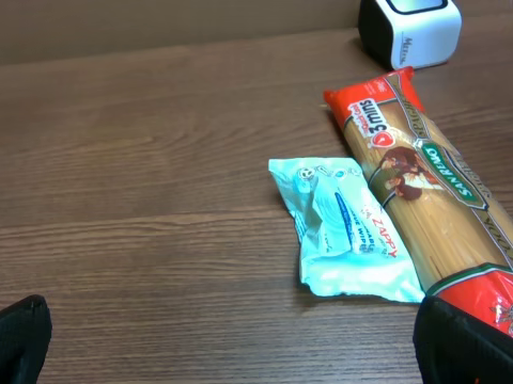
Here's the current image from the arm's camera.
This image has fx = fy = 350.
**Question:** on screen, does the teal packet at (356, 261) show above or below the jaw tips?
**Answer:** In the image, the teal packet at (356, 261) is above the jaw tips.

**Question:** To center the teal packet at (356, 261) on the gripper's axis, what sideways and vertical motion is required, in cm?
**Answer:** You'd move 8.9 cm to the right and 7.3 cm down.

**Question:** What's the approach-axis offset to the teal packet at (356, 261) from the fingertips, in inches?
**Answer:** 4.7 in in the pointing direction.

